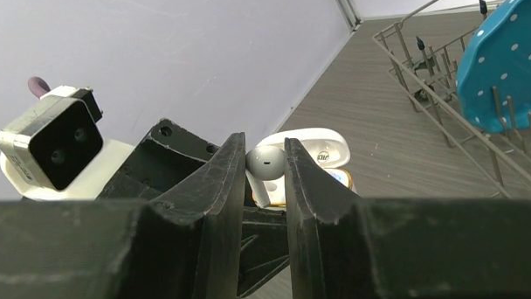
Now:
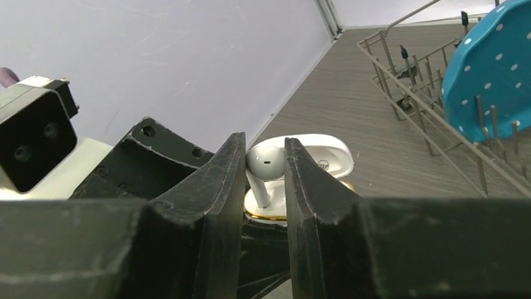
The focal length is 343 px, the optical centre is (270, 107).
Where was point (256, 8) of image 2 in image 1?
[273, 3]
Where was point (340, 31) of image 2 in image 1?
[358, 23]
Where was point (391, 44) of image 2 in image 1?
[410, 34]
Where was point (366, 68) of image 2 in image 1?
[384, 59]
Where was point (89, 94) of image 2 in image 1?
[116, 94]
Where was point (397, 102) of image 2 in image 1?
[415, 94]
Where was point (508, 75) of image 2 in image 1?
[526, 65]
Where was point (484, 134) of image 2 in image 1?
[502, 124]
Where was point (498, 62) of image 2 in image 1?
[514, 52]
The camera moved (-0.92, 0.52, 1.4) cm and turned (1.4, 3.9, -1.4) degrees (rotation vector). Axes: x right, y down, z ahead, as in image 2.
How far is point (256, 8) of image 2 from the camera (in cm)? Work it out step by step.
Match in image 1: (273, 3)
Lens distortion: small
Without the rotation = (273, 3) rotated by (-1.4, -3.9, 1.4) degrees = (252, 12)
Parallax in x = 252 - 256 = -4 px, too small to triangulate
Depth by eye ≈ 78.3 cm
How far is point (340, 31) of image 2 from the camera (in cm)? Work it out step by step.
Match in image 1: (358, 23)
Lens distortion: small
Without the rotation = (358, 23) rotated by (-1.4, -3.9, 1.4) degrees = (335, 35)
Parallax in x = 335 - 340 = -5 px, too small to triangulate
Depth by eye ≈ 95.6 cm
